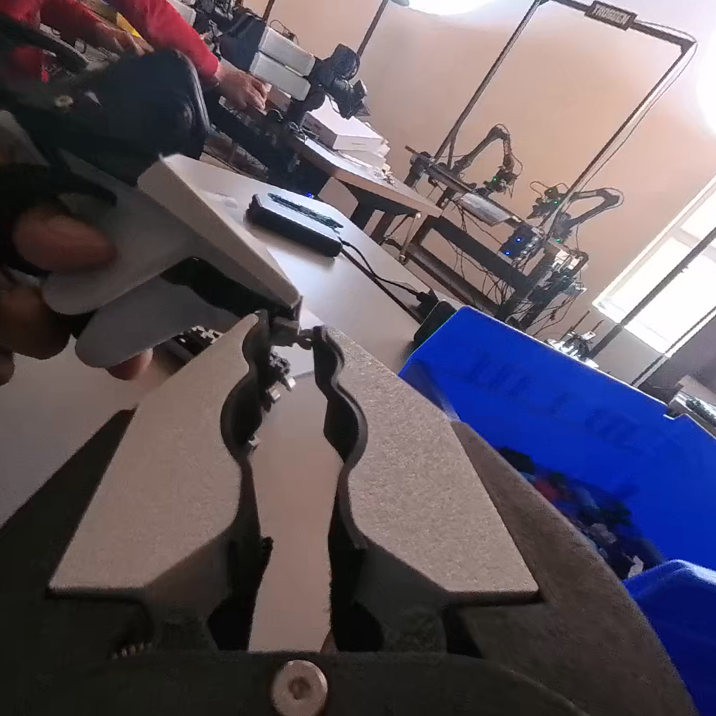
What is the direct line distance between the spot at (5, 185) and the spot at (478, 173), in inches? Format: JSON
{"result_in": 166.7}
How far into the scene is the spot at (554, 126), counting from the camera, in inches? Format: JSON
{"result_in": 149.5}
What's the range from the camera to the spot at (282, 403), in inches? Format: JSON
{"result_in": 12.3}
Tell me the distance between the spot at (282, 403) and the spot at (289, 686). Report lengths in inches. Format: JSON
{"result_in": 10.5}
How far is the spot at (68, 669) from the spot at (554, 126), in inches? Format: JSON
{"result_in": 173.1}
